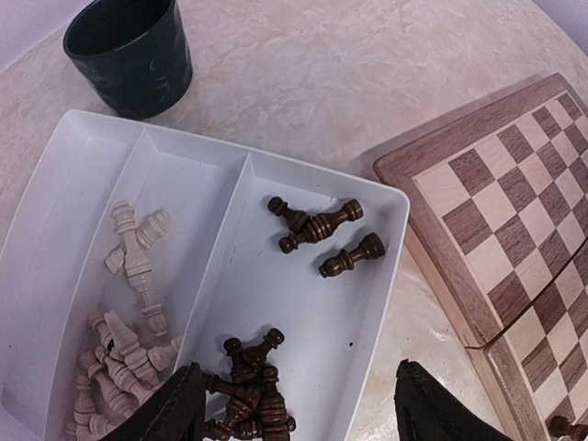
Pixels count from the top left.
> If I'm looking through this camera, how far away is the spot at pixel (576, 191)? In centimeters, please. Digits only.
21
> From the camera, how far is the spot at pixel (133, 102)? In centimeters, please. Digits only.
22
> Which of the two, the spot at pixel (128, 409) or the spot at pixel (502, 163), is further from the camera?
spot at pixel (502, 163)
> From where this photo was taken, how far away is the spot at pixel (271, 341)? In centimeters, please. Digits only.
19
